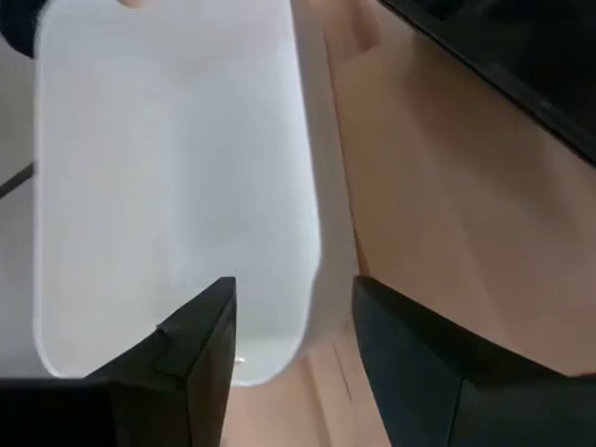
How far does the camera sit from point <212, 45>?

23.2 cm

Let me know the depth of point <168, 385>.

5.2 cm

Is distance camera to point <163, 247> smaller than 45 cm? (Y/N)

Y

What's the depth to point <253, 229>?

21.6 cm

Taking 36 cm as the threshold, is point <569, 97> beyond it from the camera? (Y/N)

N

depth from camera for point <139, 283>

22.1 cm

